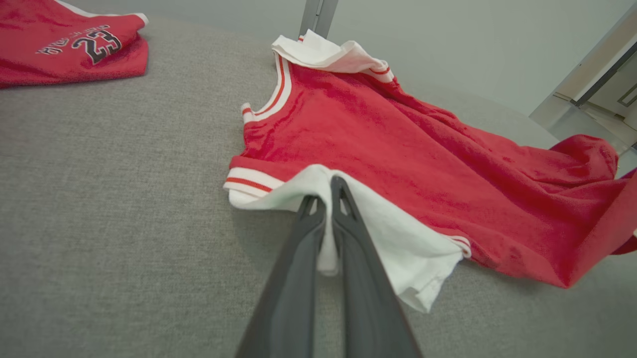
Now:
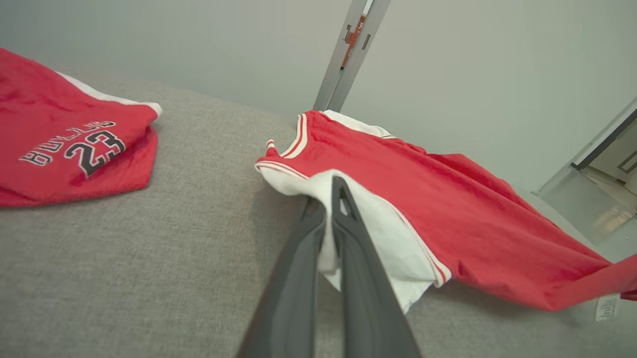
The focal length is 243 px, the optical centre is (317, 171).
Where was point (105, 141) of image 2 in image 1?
[104, 37]
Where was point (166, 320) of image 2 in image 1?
[174, 151]
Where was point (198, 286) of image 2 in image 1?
[197, 134]
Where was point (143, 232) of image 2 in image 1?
[147, 102]
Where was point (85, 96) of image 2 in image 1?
[77, 15]
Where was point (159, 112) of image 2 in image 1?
[146, 21]
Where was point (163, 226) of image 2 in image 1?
[163, 99]
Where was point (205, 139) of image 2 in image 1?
[190, 47]
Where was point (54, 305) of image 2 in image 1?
[85, 140]
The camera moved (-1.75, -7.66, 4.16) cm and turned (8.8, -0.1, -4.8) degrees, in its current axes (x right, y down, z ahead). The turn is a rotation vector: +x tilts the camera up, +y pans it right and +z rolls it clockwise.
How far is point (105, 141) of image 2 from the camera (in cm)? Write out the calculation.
In image 1: (104, 37)
Lens distortion: too large to triangulate
Depth ≈ 17.4 cm
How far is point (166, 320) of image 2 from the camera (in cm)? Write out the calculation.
In image 1: (174, 151)
Lens distortion: small
Corrected for the turn = (174, 151) rotated by (-8.8, 0.1, 4.8) degrees = (176, 177)
Parallax in y = 177 - 320 = -143 px
Pixels from centre = 177 - 171 = 6 px
Depth = (focal length · move down - pixels from centre · move ahead) / parallax = (243 · (-7.66) - 6 · 4.16) / (-143) = (-1861.38 - 24.96) / (-143) = -1886.34 / (-143) = 13.2 cm
